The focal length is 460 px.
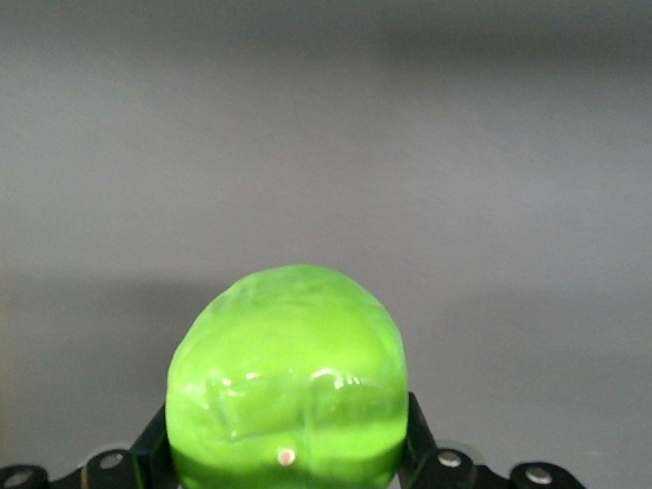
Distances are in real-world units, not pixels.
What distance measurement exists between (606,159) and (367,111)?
18.9cm

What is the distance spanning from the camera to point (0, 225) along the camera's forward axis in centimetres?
36.0

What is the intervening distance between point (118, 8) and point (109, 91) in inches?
2.43

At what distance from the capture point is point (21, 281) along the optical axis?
365mm

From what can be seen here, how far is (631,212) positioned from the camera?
0.363m

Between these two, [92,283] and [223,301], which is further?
[92,283]

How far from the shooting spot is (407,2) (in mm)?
346

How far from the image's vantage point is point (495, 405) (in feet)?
1.242

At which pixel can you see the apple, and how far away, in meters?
(287, 397), 0.109 meters

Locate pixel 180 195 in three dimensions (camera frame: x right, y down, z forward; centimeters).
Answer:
(-11.5, -3.9, 35.9)

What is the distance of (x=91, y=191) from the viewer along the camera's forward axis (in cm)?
35.8

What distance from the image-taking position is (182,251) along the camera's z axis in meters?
0.364

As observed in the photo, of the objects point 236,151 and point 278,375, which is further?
point 236,151

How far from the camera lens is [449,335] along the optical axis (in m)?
0.372

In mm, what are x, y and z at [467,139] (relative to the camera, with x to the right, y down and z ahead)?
(109, -81, 356)

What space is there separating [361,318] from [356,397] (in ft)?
0.069

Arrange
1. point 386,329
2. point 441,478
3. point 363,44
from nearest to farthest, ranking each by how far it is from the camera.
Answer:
1. point 441,478
2. point 386,329
3. point 363,44

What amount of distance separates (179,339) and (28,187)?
172 mm
